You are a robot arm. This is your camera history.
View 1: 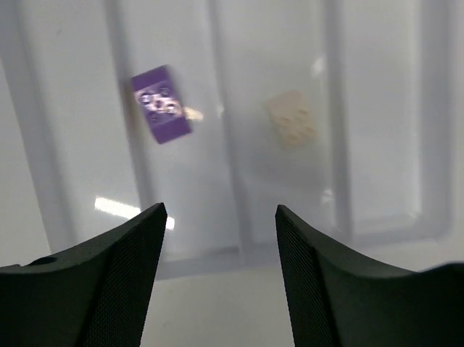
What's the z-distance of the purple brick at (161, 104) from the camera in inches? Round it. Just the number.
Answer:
10
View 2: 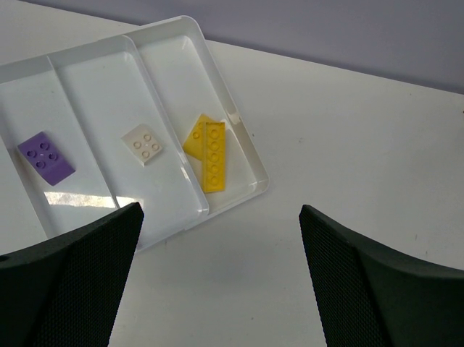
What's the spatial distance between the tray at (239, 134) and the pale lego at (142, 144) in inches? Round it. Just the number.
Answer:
5
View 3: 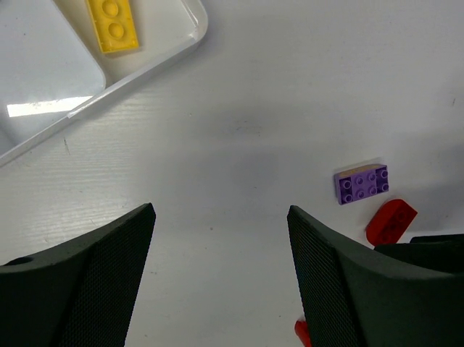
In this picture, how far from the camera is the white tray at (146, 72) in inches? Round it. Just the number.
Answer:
10
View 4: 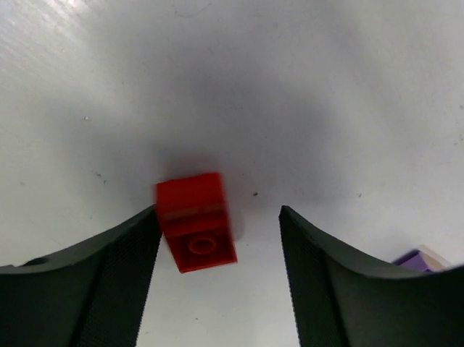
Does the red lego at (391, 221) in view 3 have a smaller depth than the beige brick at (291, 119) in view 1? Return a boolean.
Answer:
False
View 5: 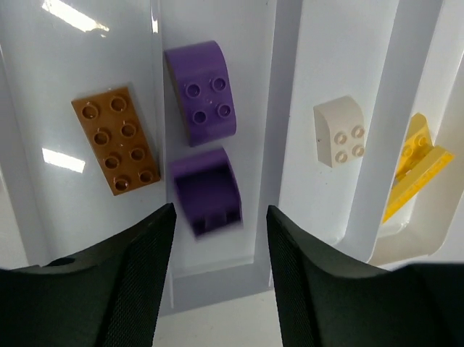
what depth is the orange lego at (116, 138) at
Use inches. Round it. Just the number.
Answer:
7
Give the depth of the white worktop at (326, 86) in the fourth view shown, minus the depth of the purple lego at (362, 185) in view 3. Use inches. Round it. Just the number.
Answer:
-8
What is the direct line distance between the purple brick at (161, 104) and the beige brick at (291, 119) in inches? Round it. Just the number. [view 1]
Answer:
4
